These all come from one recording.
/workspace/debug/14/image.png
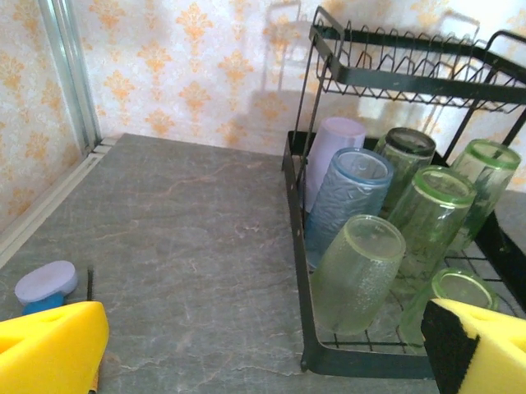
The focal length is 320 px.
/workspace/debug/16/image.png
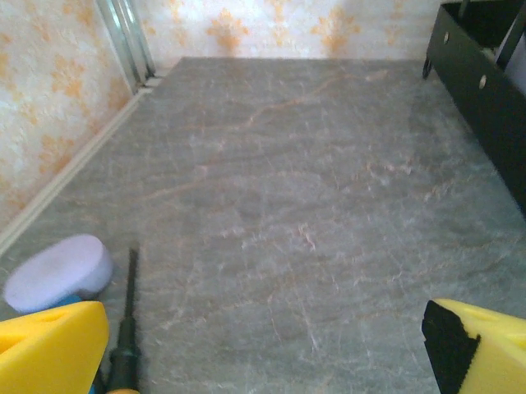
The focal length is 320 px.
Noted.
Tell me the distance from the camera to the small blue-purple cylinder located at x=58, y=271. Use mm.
196 millimeters
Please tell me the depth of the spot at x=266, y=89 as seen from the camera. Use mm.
385 millimeters
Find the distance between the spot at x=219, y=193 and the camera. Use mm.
267 millimeters
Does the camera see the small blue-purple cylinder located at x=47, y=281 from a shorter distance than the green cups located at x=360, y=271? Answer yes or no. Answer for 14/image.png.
No
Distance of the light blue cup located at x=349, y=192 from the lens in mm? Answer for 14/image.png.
332 millimeters
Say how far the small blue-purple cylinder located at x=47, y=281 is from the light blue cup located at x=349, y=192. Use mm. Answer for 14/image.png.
340 millimeters
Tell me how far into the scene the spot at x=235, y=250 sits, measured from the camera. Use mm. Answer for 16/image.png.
226 millimeters
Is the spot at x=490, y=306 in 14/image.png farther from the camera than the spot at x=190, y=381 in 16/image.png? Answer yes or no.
Yes
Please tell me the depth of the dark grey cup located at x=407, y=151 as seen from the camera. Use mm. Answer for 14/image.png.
385 millimeters
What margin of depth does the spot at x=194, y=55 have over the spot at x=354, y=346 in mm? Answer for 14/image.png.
216 millimeters
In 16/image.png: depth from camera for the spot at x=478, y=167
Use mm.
262 millimeters
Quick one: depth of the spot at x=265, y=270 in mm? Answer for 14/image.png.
426 millimeters
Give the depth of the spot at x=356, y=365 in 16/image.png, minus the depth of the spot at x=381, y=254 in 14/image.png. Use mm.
-116 millimeters
